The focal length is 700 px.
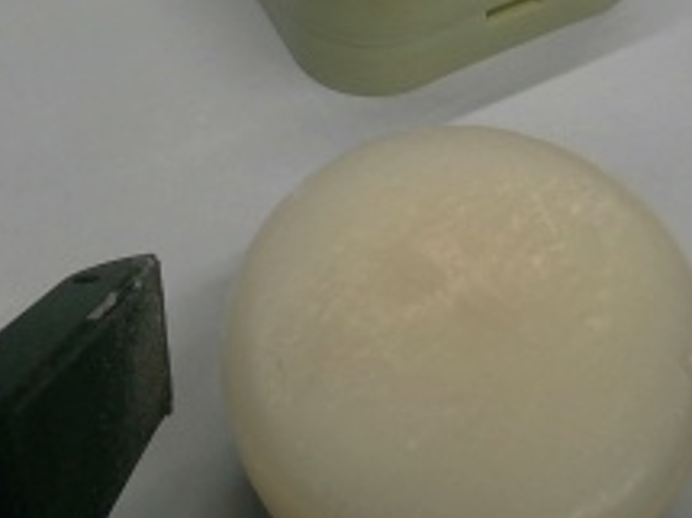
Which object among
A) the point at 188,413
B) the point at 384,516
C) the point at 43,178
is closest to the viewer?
the point at 384,516

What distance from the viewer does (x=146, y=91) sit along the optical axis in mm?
157

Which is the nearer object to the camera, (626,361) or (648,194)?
(626,361)

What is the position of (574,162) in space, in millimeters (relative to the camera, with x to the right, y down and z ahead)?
(35, -15, 104)

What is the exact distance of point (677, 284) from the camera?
0.292 feet

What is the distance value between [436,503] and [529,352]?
22 mm

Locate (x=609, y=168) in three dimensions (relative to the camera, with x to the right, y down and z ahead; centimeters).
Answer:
(5.4, -1.8, 14.0)

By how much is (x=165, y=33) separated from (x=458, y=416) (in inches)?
4.77

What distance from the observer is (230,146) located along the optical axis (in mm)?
149

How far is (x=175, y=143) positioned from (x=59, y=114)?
0.028 metres

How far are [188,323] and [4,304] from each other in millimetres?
36

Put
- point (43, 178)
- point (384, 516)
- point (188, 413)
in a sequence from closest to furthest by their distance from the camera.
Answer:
point (384, 516)
point (188, 413)
point (43, 178)

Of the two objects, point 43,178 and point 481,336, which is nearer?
point 481,336

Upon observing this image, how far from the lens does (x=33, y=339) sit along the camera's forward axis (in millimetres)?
73

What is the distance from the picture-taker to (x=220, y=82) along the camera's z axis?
0.157 meters

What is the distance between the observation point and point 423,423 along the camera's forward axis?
86 mm

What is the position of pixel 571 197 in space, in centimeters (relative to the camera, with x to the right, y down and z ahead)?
(3.3, -0.9, 9.9)

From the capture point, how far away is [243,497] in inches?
4.52

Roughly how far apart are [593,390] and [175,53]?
0.122m

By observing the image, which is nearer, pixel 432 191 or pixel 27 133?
pixel 432 191

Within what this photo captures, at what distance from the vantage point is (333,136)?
0.148 meters

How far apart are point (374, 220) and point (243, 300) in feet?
0.071

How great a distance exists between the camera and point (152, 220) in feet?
0.464
